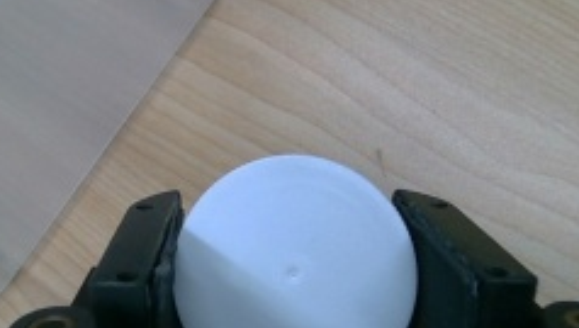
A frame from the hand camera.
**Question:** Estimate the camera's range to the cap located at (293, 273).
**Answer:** roughly 0.078 m

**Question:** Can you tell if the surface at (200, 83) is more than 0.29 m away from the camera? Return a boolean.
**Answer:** false

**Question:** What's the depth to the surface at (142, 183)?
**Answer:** roughly 0.178 m

